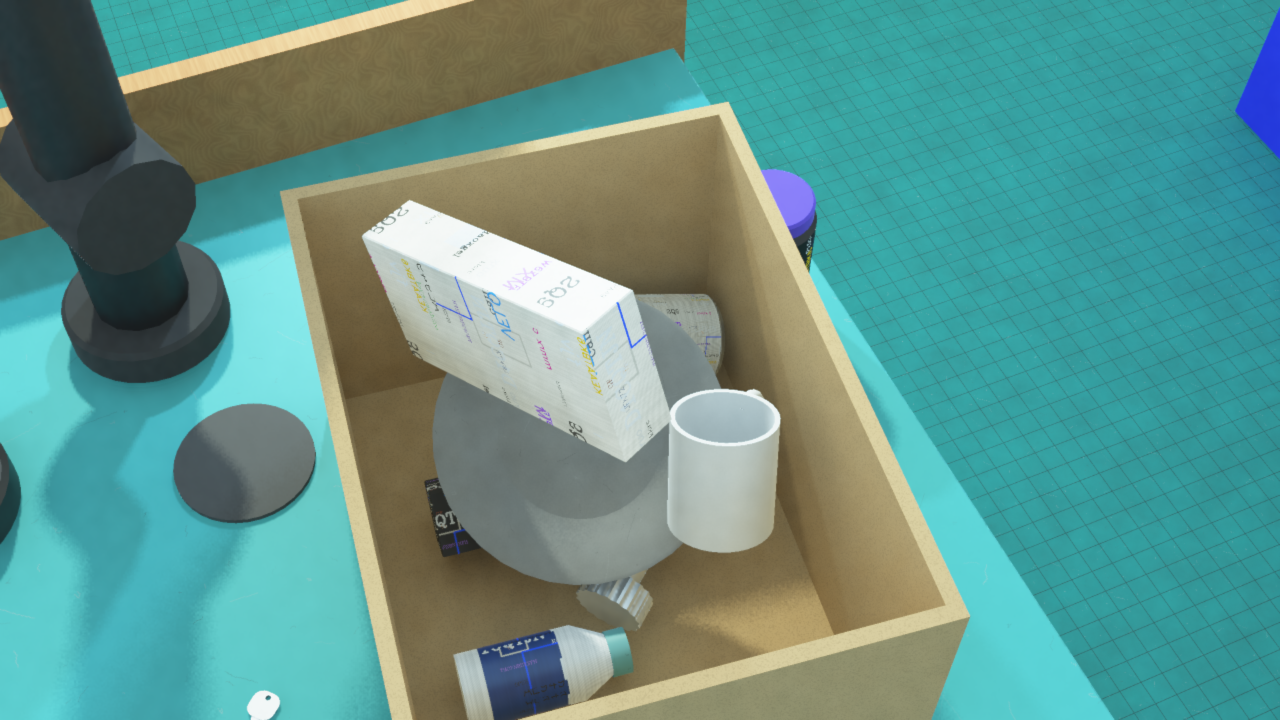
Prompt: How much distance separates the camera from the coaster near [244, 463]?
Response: about 1124 mm

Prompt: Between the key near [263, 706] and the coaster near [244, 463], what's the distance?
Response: about 192 mm

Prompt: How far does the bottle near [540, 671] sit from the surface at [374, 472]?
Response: about 224 mm

